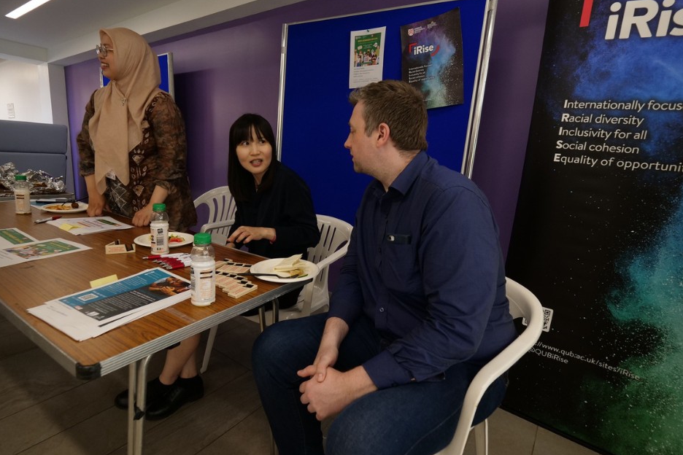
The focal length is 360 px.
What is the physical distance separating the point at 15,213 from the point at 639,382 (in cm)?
290

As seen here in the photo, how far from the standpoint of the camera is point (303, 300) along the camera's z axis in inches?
65.2

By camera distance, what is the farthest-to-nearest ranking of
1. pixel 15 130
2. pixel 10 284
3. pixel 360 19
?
pixel 15 130 > pixel 360 19 > pixel 10 284

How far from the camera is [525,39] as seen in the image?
181cm

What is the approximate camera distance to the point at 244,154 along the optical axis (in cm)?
165

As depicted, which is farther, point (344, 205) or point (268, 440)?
point (344, 205)

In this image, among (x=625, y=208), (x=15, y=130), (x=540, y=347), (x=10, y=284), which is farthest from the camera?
(x=15, y=130)

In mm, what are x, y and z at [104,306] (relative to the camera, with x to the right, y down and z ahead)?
(-587, 196, 907)

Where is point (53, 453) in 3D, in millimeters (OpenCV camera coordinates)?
(-1082, 851, 1388)

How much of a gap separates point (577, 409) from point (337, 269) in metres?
1.69

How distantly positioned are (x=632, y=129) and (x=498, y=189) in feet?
2.49

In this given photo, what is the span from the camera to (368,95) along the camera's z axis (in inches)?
41.8

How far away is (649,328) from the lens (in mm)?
1322

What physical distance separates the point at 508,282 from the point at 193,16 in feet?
10.9

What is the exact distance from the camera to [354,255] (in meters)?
1.32

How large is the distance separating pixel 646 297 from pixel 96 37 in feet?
18.8

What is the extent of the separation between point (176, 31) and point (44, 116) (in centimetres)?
402

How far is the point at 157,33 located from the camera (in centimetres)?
362

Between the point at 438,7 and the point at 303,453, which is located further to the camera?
the point at 438,7

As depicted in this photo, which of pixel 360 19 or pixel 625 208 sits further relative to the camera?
pixel 360 19

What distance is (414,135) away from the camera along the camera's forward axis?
105 centimetres

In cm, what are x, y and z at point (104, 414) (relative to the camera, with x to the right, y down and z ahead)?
(-102, 81, 159)

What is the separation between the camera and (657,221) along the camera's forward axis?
1.27 metres
